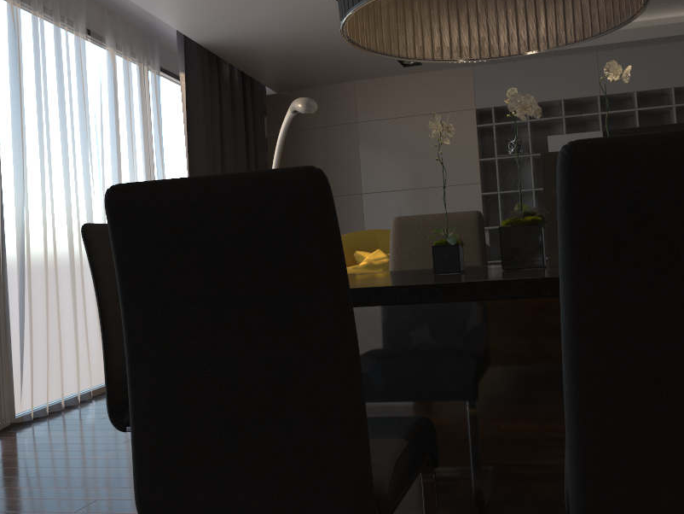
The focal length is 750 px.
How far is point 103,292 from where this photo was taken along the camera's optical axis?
211 cm

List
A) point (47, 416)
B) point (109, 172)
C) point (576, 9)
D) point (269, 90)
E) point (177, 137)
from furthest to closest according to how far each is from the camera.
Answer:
point (269, 90) > point (177, 137) > point (109, 172) > point (47, 416) > point (576, 9)

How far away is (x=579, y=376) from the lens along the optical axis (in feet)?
3.40

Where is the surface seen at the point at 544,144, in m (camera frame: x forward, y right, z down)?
(7.09, 1.96, -1.08)

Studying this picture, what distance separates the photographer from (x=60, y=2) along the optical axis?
194 inches

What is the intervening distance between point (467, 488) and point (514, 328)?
44cm

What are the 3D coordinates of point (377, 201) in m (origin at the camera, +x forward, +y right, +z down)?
(7.23, 0.35, -0.53)

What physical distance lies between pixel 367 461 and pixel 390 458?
0.14 meters

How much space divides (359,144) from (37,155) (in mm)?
3384

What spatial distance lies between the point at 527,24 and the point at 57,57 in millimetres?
3655

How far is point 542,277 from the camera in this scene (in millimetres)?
1436

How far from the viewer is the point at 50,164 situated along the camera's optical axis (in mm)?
4693

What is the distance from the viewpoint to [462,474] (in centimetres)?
195

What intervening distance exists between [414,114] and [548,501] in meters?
5.58

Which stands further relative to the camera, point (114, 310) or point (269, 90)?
point (269, 90)

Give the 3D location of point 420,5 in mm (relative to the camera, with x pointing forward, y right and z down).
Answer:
(1796, 192, -611)

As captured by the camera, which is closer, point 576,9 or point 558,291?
point 558,291

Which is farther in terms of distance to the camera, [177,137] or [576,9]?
[177,137]

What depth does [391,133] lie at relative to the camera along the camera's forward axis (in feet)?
23.5

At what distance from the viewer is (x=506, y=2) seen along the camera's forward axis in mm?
1796

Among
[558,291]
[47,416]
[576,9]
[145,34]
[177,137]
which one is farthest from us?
[177,137]

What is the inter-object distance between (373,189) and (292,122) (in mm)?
1130

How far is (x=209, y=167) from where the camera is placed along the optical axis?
6083 millimetres
